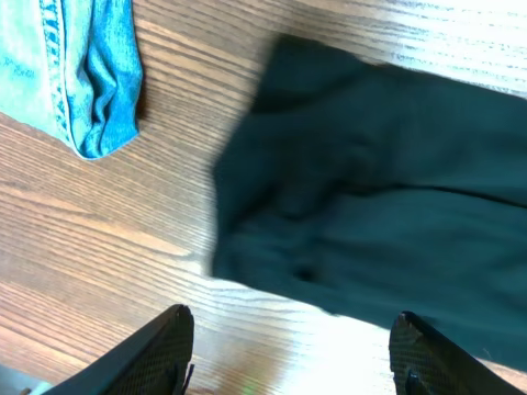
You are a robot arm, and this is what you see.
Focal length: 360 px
Measured at the fingertips, my distance to the denim at (41, 56) is 22.2 cm.
Judging by eye, the black cloth at (426, 198) is 24.2 cm from the camera.
The lateral move that lines the hand up with the black cloth at (426, 198) is 9.0 cm to the right.
